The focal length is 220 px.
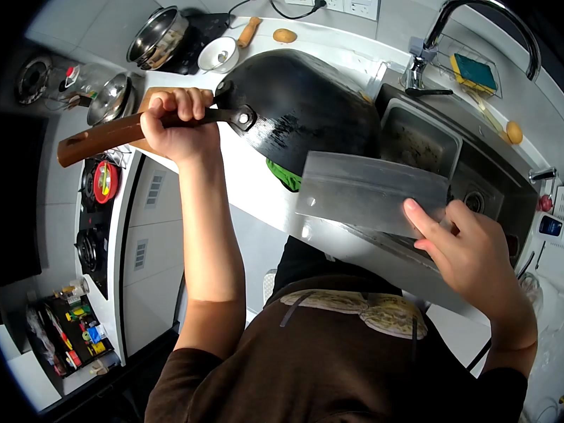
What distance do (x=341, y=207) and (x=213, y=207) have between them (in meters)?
0.15

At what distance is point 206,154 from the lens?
0.773 feet

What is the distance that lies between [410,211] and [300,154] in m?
0.14

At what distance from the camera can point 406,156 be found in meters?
0.55

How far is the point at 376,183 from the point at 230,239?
0.639ft

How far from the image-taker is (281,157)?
0.25 metres

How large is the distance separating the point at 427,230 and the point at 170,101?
0.990 ft

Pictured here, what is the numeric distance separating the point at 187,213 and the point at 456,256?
296mm

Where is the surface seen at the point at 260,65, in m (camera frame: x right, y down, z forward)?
(-0.033, -0.199, 0.247)

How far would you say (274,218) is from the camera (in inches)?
21.70

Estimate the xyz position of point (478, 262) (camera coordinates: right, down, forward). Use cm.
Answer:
(17.3, 4.6, 12.8)

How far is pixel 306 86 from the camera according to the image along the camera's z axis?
9.24 inches

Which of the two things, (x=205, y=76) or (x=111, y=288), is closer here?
(x=205, y=76)

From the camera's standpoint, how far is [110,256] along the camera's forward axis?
2.626ft

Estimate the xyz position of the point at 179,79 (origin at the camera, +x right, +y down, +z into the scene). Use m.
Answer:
(-0.374, -0.466, 0.603)

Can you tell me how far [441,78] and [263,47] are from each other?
0.53 m

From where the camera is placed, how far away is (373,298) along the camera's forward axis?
219 millimetres

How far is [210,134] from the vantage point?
0.24 metres

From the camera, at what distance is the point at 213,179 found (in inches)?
9.95
